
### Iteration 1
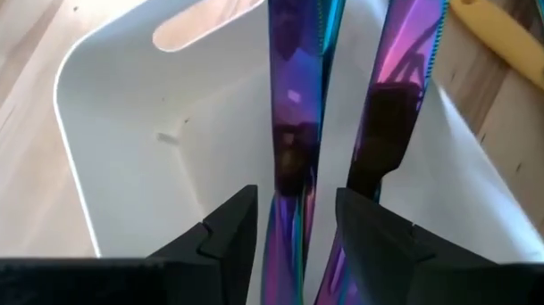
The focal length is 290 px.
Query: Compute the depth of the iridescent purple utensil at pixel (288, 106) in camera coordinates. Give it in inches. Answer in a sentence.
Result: The iridescent purple utensil at pixel (288, 106) sits about 4.3 inches away.
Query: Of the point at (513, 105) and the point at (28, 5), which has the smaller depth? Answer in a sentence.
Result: The point at (513, 105) is closer to the camera.

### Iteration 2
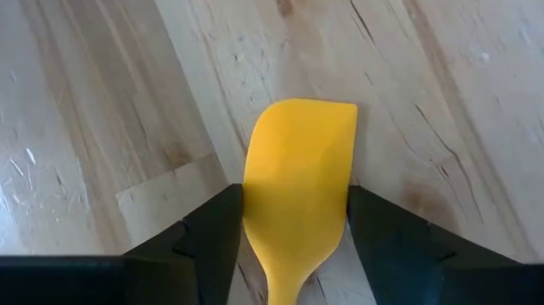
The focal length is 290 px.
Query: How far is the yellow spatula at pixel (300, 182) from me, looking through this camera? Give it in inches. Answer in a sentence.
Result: The depth is 3.7 inches.
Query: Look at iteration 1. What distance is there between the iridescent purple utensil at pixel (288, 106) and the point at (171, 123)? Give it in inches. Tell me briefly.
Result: Somewhere around 4.3 inches.
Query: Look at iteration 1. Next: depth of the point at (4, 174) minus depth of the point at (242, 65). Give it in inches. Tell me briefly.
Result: Around 1.2 inches, I think.
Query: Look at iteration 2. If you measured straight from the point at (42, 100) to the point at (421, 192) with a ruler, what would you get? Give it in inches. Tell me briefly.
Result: Just about 5.2 inches.
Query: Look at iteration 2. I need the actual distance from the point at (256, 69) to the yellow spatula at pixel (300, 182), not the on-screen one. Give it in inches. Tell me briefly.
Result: Straight line: 1.6 inches.
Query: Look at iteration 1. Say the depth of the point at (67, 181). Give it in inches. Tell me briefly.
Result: 8.0 inches, roughly.
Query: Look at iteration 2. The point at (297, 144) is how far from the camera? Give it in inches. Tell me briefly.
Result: 3.7 inches from the camera.
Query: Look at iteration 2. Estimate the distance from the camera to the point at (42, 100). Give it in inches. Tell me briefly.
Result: Somewhere near 3.9 inches.
